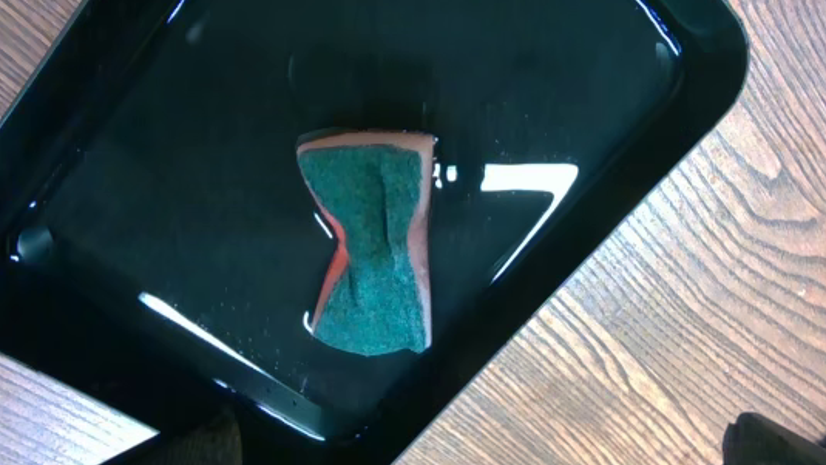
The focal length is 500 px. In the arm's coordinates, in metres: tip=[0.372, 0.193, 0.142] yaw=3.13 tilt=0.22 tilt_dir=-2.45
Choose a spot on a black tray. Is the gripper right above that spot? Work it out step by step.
Black tray: at (652, 149)
Spot straight below the gripper: (429, 234)
Offset right in the picture ≈ 0.096 m
Offset up in the picture ≈ 0.040 m
Picture right, in the arm's axes = (cos(yaw), sin(yaw)) = (cos(3.13), sin(3.13)) = (-1.000, 0.012)
Picture up, in the arm's axes = (-sin(yaw), cos(yaw)) = (-0.012, -1.000)
Move = offset right × picture right + offset up × picture up = 0.096 × (-1.000, 0.012) + 0.040 × (-0.012, -1.000) = (-0.096, -0.039) m
New position = tip + move = (0.372, 0.193) + (-0.096, -0.039) = (0.276, 0.154) m
Length of the move = √((-0.096)² + (-0.039)²) = 0.104 m
Lined up (within 0.02 m)? 0.104 ≥ 0.02, so no
